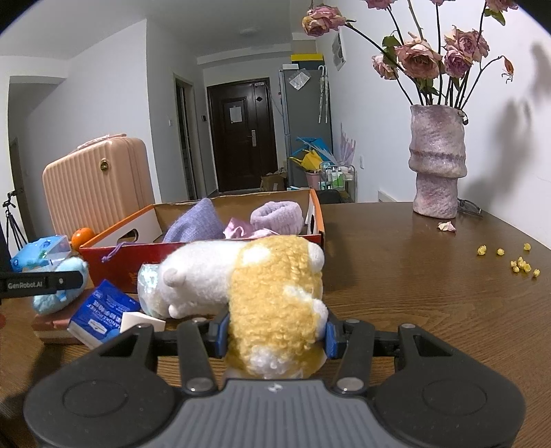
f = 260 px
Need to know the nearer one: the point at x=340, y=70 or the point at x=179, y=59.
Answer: The point at x=340, y=70
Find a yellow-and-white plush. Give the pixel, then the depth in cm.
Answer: x=272, y=303, 11.2 cm
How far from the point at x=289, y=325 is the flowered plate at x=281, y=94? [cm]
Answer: Not visible
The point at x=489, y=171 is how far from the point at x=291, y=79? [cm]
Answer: Approximately 269.8 cm
